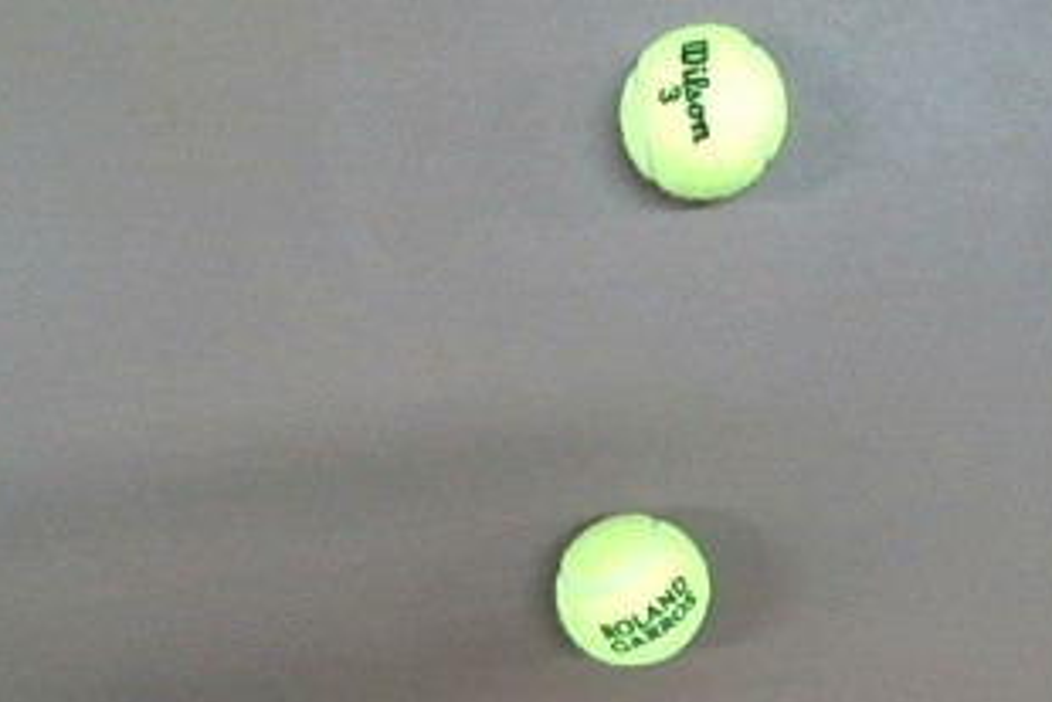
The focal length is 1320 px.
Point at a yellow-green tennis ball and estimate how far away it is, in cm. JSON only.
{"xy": [704, 113], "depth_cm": 52.4}
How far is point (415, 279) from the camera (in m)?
0.596
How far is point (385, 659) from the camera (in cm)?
63.9
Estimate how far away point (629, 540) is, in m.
0.572
